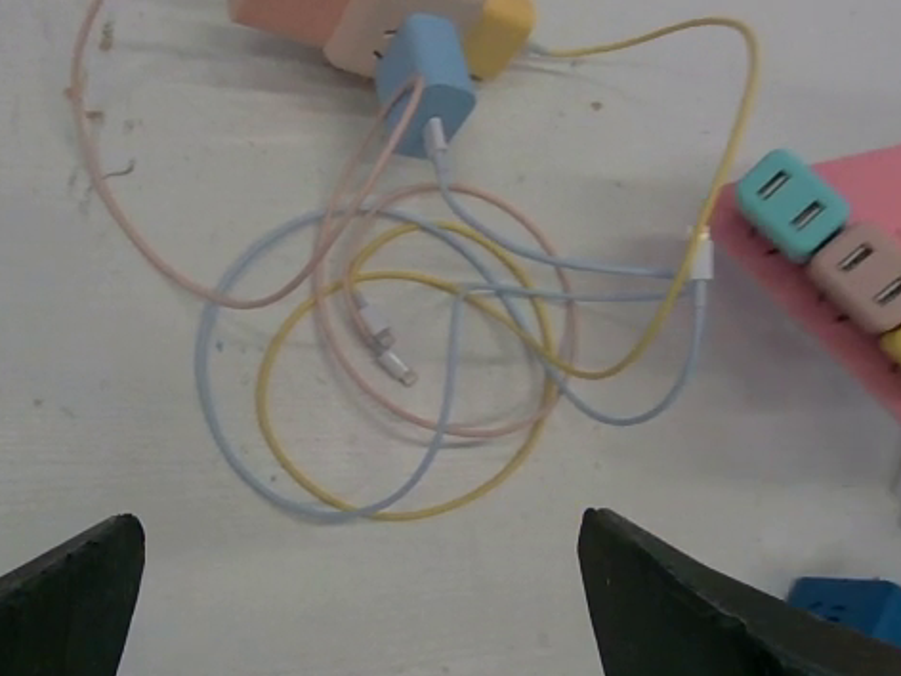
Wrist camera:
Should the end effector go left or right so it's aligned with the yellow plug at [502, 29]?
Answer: right
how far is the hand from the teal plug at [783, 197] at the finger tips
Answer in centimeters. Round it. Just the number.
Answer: 24
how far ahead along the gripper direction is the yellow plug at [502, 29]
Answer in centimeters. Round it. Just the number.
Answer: 29
